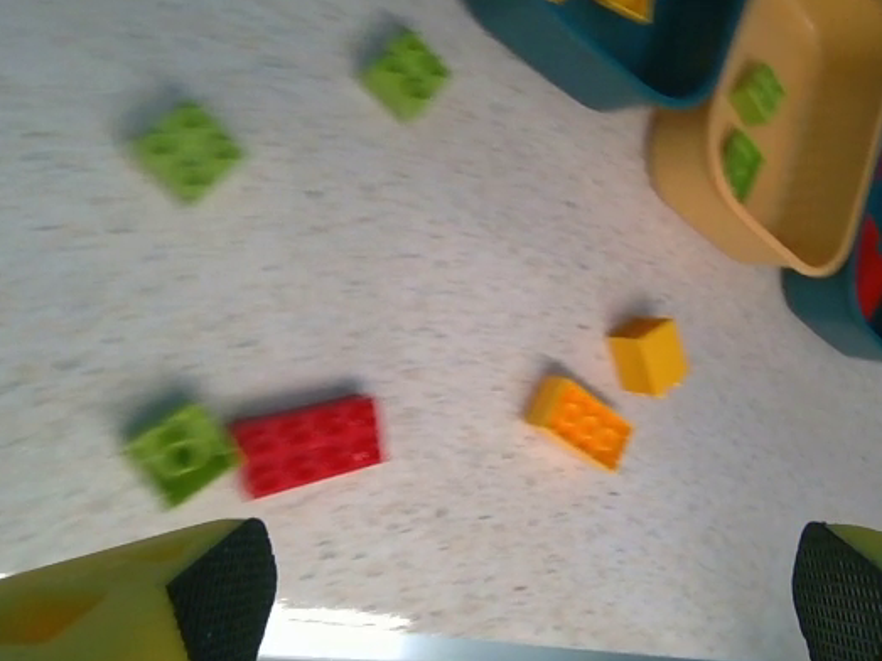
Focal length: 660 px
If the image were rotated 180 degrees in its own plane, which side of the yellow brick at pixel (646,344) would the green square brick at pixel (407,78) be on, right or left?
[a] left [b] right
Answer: [b]
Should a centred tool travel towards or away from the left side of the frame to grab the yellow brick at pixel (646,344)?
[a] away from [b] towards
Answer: [a]
